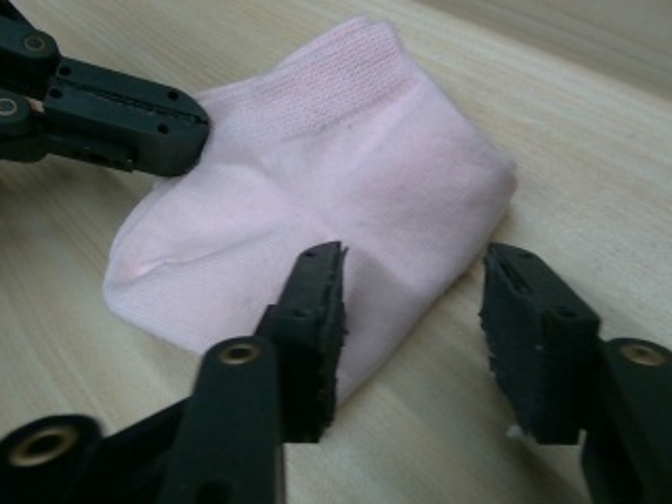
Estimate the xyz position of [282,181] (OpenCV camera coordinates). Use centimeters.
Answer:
(-1.2, -1.6, 10.5)

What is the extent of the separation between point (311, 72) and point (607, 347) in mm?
81

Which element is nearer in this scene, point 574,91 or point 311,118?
point 311,118

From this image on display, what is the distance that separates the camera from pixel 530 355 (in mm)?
69

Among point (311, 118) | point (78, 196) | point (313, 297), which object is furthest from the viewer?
point (78, 196)

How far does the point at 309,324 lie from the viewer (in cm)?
6.8

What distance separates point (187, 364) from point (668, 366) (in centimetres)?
11.7

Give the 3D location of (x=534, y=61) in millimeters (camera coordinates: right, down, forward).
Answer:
(59, -57, 131)

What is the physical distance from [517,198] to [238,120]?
0.258ft

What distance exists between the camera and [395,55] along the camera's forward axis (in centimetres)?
9.8

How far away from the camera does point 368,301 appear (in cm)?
9.4

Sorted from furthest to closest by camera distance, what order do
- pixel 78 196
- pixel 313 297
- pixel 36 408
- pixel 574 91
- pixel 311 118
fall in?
pixel 78 196, pixel 36 408, pixel 574 91, pixel 311 118, pixel 313 297

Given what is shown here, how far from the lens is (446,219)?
0.300ft

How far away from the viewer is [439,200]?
0.298ft

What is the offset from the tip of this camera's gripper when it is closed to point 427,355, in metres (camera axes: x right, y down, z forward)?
(0.004, 0.019, 0.001)

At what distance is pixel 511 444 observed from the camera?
0.10 meters

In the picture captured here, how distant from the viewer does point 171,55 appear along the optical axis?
189 mm

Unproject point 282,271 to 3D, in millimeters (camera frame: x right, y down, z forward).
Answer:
(-11, 4, 100)

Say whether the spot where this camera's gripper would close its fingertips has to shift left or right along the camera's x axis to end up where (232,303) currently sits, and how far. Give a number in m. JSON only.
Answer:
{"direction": "left", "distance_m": 0.040}

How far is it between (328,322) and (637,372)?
44 mm

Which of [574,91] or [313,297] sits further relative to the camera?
[574,91]

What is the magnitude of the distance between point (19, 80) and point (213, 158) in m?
0.06

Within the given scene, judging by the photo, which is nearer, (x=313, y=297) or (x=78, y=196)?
(x=313, y=297)

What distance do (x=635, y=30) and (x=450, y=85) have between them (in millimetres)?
54

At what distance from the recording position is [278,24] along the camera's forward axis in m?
0.17

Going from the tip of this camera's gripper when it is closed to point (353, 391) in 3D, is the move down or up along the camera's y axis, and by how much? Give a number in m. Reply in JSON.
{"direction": "down", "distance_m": 0.028}

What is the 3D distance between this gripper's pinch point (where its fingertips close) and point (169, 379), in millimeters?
76
